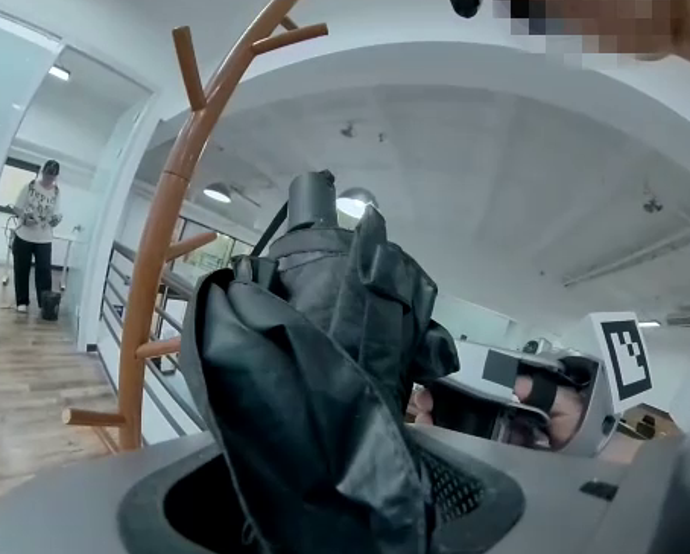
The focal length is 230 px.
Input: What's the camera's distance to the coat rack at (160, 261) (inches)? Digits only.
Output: 8.3
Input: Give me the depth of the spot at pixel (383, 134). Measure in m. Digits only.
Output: 3.039
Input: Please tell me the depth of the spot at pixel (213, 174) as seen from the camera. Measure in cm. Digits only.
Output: 432.3
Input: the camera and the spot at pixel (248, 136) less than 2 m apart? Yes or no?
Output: No
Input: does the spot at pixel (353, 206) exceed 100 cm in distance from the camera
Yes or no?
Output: Yes
